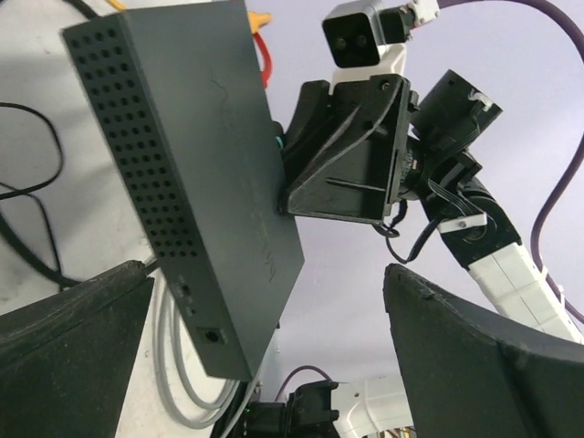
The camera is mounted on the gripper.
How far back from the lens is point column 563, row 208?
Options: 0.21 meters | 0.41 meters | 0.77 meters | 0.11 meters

0.77 meters

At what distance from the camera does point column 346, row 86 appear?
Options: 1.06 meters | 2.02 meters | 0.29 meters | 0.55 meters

0.29 meters

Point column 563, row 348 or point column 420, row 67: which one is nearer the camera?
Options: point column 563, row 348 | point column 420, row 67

point column 563, row 348

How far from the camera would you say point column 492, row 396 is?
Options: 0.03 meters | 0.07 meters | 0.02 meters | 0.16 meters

0.07 meters

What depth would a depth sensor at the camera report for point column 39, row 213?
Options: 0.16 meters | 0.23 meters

0.23 meters

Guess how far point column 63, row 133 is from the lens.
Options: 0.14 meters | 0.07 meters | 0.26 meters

0.26 meters

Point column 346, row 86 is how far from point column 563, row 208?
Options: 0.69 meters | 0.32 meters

0.69 meters

